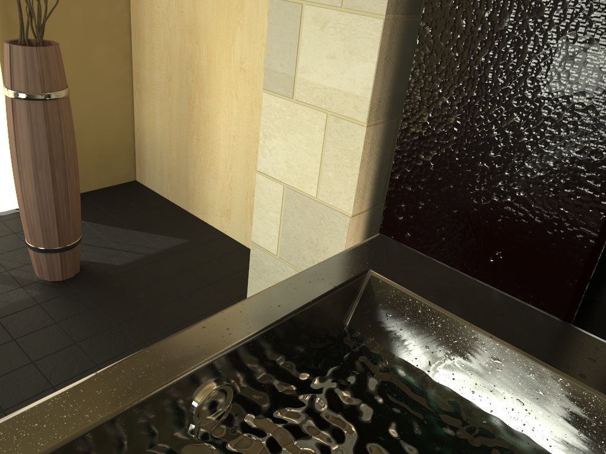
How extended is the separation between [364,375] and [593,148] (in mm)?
740

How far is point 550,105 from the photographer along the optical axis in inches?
48.9

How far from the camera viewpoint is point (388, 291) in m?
1.14

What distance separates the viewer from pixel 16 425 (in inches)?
27.9

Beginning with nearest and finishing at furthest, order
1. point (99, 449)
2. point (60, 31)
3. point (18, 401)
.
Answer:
point (99, 449) < point (18, 401) < point (60, 31)

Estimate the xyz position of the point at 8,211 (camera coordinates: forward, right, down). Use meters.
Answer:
(2.75, -1.54, -0.04)

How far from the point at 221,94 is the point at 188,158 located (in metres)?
0.48

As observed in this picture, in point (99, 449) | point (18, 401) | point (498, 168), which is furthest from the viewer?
point (18, 401)

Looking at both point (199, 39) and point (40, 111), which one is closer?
point (40, 111)

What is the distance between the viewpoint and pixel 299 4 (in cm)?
165

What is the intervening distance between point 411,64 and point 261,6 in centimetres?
85

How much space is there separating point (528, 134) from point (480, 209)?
240 mm

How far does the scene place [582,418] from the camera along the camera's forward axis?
0.90 meters

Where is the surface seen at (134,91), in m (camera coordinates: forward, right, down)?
(3.03, -0.97, -0.74)

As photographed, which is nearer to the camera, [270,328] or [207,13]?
[270,328]

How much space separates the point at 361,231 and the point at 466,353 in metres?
0.84

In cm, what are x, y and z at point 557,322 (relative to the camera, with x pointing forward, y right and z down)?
(107, 52, 21)

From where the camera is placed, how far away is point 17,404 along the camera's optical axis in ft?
5.44

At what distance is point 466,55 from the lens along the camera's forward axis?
1.35 meters

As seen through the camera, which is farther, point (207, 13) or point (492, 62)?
point (207, 13)

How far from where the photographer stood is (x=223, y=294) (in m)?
2.31

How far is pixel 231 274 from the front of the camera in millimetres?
2452

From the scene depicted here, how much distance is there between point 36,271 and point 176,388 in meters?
1.72
